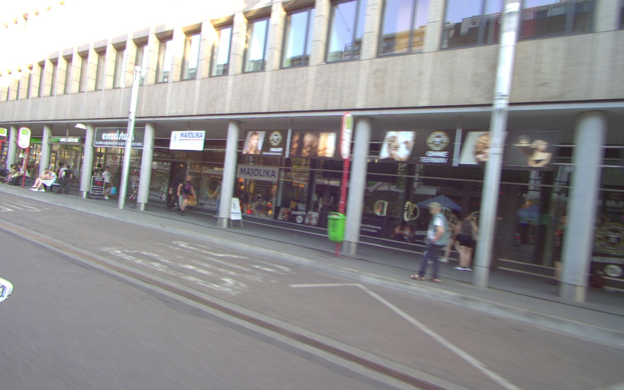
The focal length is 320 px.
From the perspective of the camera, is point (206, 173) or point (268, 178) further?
point (206, 173)

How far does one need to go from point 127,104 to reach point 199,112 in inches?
191

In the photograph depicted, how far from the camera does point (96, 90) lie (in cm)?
1670

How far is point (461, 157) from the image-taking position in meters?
7.93

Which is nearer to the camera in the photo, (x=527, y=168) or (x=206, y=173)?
(x=527, y=168)

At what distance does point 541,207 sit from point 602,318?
767 centimetres

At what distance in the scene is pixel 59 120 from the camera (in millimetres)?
17719

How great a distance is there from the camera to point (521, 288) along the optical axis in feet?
23.9

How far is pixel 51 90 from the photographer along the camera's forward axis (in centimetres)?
1924

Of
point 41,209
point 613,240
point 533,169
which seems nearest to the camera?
point 533,169

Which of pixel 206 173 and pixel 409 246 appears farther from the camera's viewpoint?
pixel 206 173

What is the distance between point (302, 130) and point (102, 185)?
44.1 ft

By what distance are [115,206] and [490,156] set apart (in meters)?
15.8

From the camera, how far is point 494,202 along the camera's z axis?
22.5ft

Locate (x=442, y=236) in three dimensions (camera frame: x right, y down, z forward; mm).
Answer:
(2597, 628, 6470)

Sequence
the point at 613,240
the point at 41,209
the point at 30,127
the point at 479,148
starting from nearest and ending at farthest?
the point at 479,148, the point at 613,240, the point at 41,209, the point at 30,127

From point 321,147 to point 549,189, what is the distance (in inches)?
330

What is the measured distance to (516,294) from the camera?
6.70 metres

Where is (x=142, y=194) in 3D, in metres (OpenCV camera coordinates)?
(-7.59, -0.40, 14.23)

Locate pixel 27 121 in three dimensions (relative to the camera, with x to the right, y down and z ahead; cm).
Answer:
(-1775, -495, 1992)

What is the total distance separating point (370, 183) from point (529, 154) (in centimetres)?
1159

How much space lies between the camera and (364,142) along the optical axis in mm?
9106

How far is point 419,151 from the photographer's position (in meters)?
8.41
